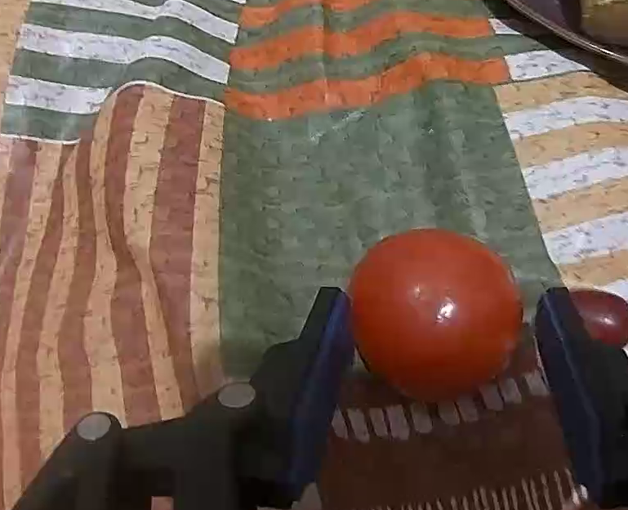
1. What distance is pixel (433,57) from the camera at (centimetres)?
About 17.4 centimetres.
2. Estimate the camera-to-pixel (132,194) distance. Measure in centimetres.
About 14.6 centimetres.
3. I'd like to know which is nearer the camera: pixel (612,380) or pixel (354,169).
Pixel (612,380).
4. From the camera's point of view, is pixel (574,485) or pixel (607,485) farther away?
Pixel (574,485).
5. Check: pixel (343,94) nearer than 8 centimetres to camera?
No.
